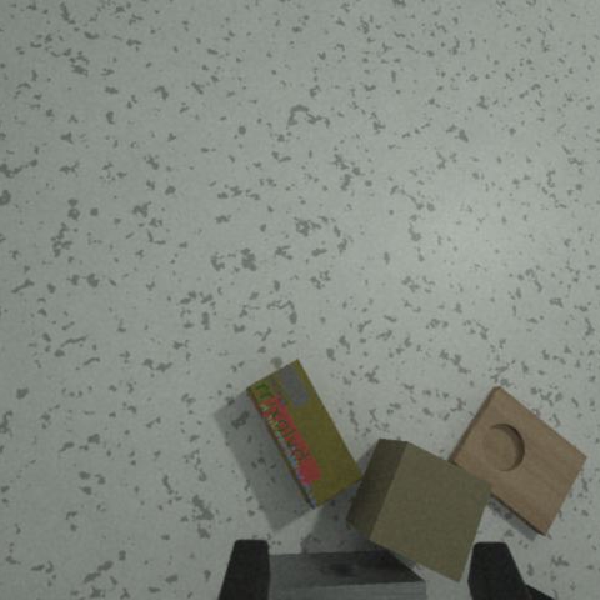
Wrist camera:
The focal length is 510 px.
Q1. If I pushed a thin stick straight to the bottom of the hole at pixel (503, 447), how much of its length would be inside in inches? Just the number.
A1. 0.2

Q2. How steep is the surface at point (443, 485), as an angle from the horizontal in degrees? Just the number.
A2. 0

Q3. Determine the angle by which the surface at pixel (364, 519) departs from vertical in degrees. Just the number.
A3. 0

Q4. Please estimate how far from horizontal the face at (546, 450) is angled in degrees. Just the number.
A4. 0

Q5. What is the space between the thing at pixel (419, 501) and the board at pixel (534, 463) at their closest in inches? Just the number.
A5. 0.2

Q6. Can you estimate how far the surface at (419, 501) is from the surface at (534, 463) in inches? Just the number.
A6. 3.8

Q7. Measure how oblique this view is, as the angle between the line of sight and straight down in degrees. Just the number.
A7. 15

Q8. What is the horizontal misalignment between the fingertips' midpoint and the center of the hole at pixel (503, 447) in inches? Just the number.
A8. 4.9

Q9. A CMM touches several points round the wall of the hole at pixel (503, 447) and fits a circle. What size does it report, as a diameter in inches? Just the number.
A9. 1.1

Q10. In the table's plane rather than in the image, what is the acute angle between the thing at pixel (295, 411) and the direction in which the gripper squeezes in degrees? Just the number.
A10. 60

